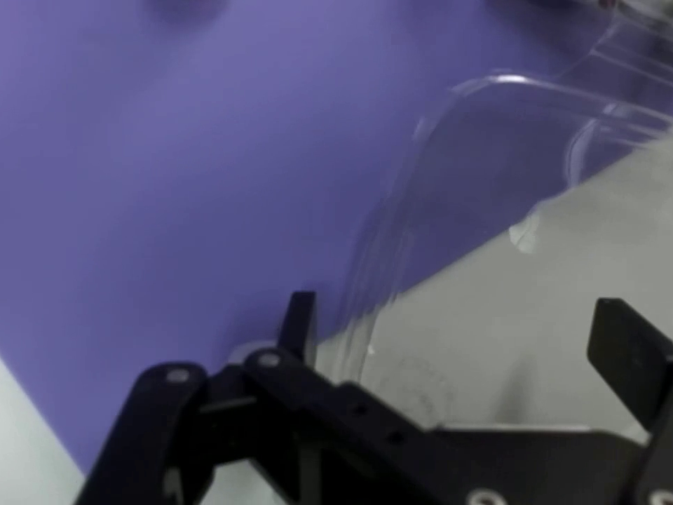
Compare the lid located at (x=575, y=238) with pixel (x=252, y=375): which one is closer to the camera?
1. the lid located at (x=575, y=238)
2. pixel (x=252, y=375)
2

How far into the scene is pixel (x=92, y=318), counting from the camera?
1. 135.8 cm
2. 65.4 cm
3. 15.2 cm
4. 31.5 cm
3

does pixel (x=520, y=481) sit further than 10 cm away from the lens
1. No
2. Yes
1

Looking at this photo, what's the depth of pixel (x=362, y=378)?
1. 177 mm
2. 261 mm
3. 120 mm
1

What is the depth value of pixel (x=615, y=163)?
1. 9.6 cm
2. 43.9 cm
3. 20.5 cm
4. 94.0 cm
3

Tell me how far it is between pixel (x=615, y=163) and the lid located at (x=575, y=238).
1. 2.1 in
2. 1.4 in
2

